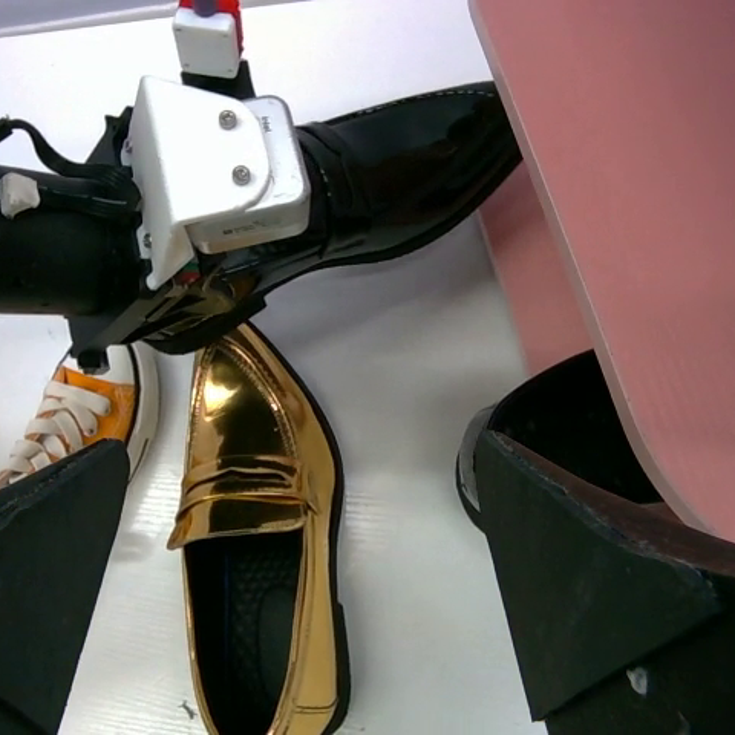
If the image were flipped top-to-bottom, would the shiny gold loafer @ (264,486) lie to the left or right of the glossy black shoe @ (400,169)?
left

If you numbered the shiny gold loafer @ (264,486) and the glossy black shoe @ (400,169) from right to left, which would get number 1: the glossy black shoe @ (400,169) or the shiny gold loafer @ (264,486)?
the glossy black shoe

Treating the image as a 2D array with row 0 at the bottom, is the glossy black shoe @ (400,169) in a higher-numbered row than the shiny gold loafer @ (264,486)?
yes

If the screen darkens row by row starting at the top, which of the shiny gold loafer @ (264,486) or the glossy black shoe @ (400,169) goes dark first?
the glossy black shoe

